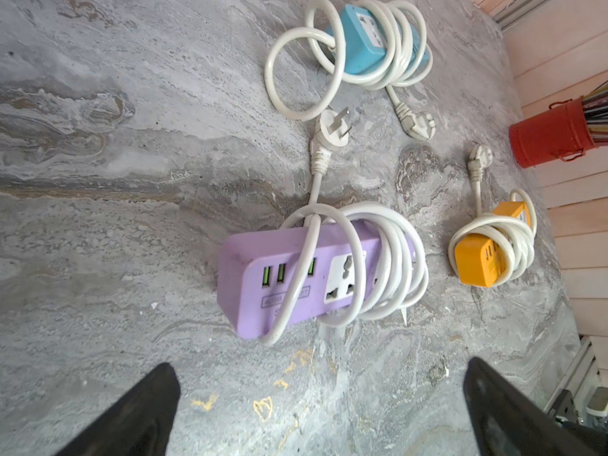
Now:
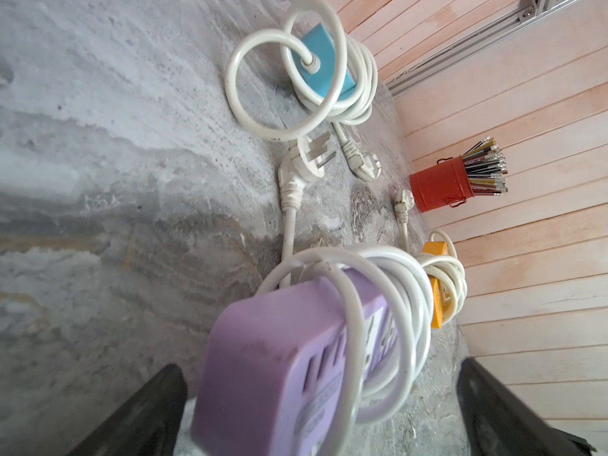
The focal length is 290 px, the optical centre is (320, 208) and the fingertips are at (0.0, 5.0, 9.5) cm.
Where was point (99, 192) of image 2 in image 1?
[178, 169]
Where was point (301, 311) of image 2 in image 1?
[273, 242]
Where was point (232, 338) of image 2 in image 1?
[228, 251]
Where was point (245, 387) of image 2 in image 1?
[230, 278]
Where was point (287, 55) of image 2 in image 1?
[314, 45]
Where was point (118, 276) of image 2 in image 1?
[189, 216]
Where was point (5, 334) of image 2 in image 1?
[138, 239]
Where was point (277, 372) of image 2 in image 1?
[241, 270]
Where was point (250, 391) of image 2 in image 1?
[231, 280]
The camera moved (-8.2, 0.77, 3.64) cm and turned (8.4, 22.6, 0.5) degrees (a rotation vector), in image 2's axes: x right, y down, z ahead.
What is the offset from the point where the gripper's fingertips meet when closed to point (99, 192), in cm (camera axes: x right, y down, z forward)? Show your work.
Same point in image 1: (178, 169)
Lens distortion: small
With the camera's turn undone = (178, 169) rotated by (-8.4, -22.6, -0.5) degrees = (-7, 208)
Shift in x = -7 − 99 = -106 px
Pixels from centre = -7 − 320 = -327 px
Depth = (focal length × move right − pixels from centre × move ahead) ÷ shift = (290 × (-8.2) − (-327) × 3.64) ÷ (-106) = (-2378 − (-1190.28)) ÷ (-106) = -1187.72 ÷ (-106) = 11.2 cm
Right of the camera = (x − centre x) × depth ÷ focal length = (99 − 320) × 11.2 ÷ 290 = -8.5 cm
Down from the camera = (y − centre y) × depth ÷ focal length = (192 − 208) × 11.2 ÷ 290 = -0.6 cm
Offset = (right, down, depth) − fingertips = (-8.5, -0.6, 11.2) − (0.0, 5.0, 9.5) = (-8.5, -5.6, 1.7) cm
If I closed now, would that point be between the fingertips? no
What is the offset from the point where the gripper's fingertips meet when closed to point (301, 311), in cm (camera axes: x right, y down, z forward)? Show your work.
Same point in image 1: (273, 242)
Lens distortion: small
With the camera's turn undone = (273, 242) rotated by (-8.4, -22.6, -0.5) degrees = (137, 297)
Shift in x = 137 − 301 = -164 px
Pixels from centre = 137 − 320 = -183 px
Depth = (focal length × move right − pixels from centre × move ahead) ÷ shift = (290 × (-8.2) − (-183) × 3.64) ÷ (-164) = (-2378 − (-666.12)) ÷ (-164) = -1711.88 ÷ (-164) = 10.4 cm
Right of the camera ≈ -0.7 cm
Down from the camera ≈ 3.4 cm
Offset = (right, down, depth) − fingertips = (-0.7, 3.4, 10.4) − (0.0, 5.0, 9.5) = (-0.7, -1.6, 0.9) cm
If I closed now, would that point be between the fingertips? no
